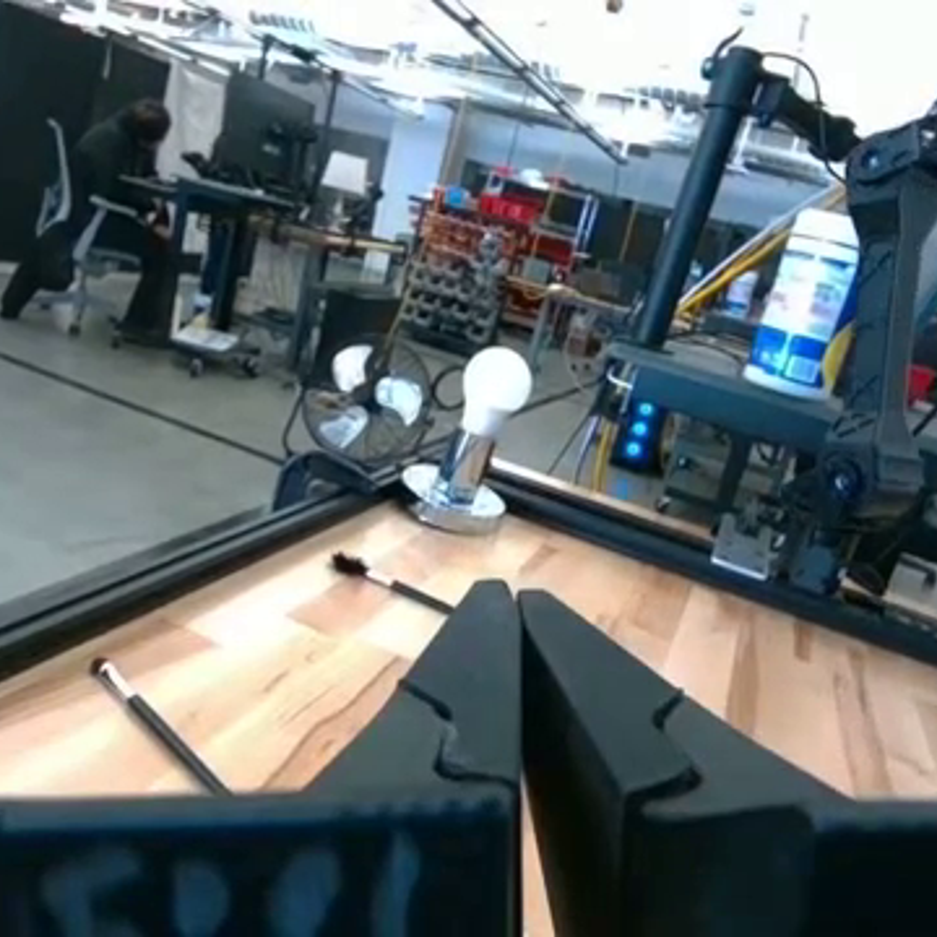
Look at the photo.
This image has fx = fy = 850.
The lateral correction needed for the brush at x=350, y=563 is to the left.
Along the gripper's pointing direction, the brush at x=350, y=563 lies ahead of the fingertips by 12 inches.
